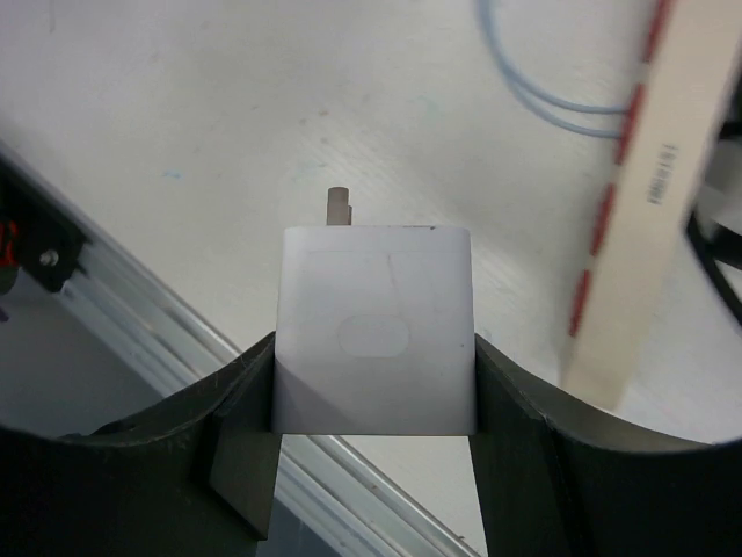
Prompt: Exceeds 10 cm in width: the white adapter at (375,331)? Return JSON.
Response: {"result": false}

